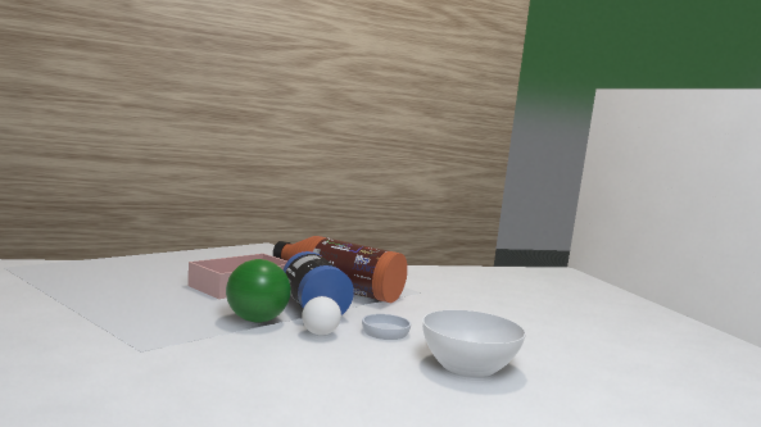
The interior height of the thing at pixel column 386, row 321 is 0.4 inches.
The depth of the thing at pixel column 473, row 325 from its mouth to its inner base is 1.5 inches.
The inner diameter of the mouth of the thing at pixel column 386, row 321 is 1.9 inches.
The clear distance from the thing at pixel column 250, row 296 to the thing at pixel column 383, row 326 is 3.2 inches.
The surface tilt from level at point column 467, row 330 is 63 degrees.
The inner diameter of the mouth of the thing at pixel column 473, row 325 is 3.8 inches.
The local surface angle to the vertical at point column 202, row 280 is 0 degrees.
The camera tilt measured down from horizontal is 9 degrees.
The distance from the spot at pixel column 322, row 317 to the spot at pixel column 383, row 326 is 3.3 inches.
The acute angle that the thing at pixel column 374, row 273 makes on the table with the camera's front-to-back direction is 61 degrees.
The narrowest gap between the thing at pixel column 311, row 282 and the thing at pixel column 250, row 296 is 0.4 inches.
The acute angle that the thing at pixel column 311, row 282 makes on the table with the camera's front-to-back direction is 24 degrees.
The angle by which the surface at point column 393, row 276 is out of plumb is 0 degrees.
